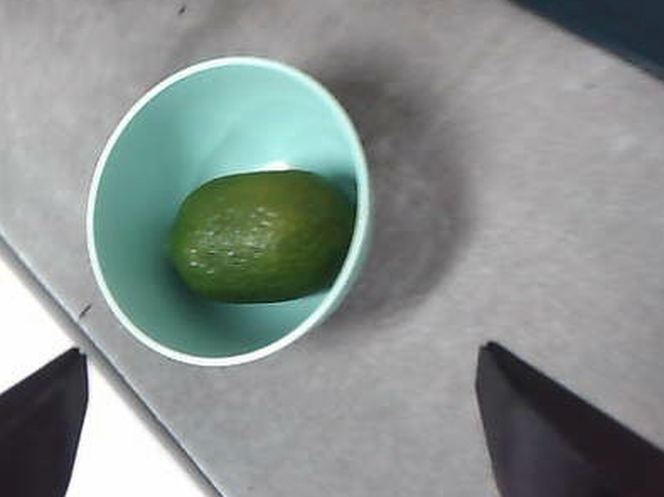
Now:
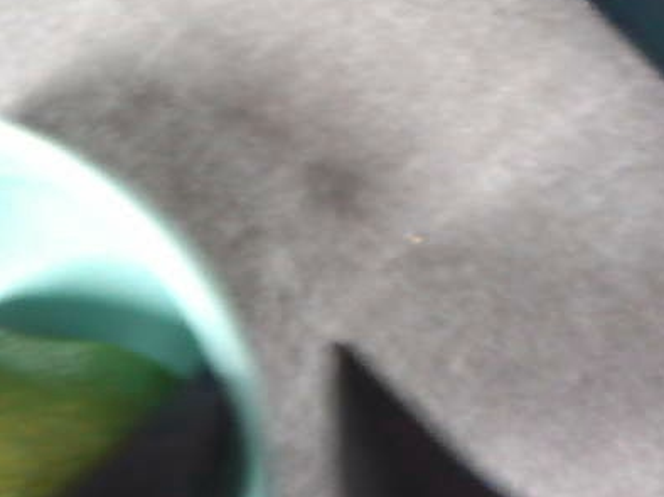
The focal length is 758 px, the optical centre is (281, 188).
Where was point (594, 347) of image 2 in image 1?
[540, 146]
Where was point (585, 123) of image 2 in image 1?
[513, 47]
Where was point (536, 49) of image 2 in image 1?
[484, 22]
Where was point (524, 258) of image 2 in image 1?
[498, 113]
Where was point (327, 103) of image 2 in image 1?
[394, 69]
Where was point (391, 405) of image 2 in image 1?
on the gripper
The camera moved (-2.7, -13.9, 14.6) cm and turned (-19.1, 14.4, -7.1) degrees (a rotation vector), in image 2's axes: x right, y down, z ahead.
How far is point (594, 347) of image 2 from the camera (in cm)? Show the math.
Same point in image 1: (540, 146)
Lens distortion: small
Corrected for the turn = (540, 146) rotated by (19.1, -14.4, 7.1) degrees = (369, -91)
Parallax in y = -91 - 347 = -438 px
Pixels from centre = -91 - 188 = -279 px
Depth = (focal length * move down - pixels from centre * move ahead) / parallax = (758 * (-13.9) - (-279) * 14.6) / (-438) = (-10536.2 - (-4073.4)) / (-438) = -6462.8 / (-438) = 14.8 cm
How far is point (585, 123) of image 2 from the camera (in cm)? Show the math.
Same point in image 1: (513, 47)
Lens distortion: small
Corrected for the turn = (513, 47) rotated by (19.1, -14.4, 7.1) degrees = (363, -207)
Parallax in y = -207 - 123 = -330 px
Pixels from centre = -207 - 188 = -395 px
Depth = (focal length * move down - pixels from centre * move ahead) / parallax = (758 * (-13.9) - (-395) * 14.6) / (-330) = (-10536.2 - (-5767)) / (-330) = -4769.2 / (-330) = 14.5 cm
